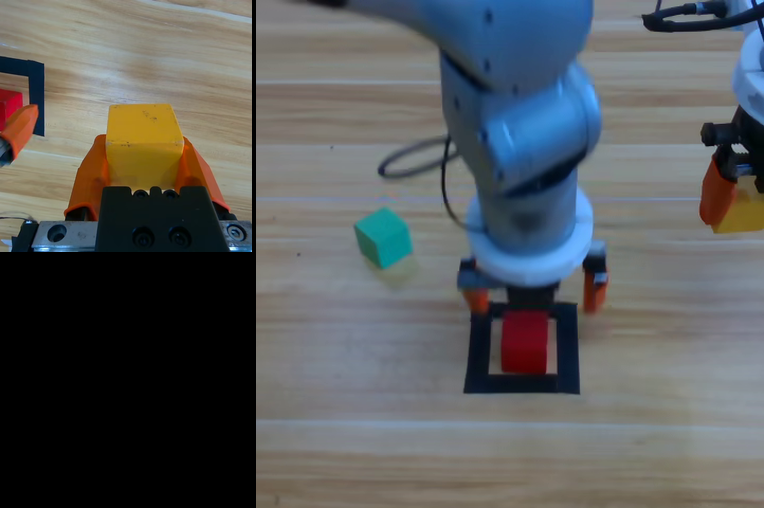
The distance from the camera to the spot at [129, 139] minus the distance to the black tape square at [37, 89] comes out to -0.151 m.
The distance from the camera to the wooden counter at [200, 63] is 0.247 m.
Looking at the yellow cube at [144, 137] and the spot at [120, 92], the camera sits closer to the yellow cube at [144, 137].
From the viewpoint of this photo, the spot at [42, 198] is 0.348 m away.
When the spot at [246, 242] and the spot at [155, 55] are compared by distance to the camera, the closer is the spot at [246, 242].
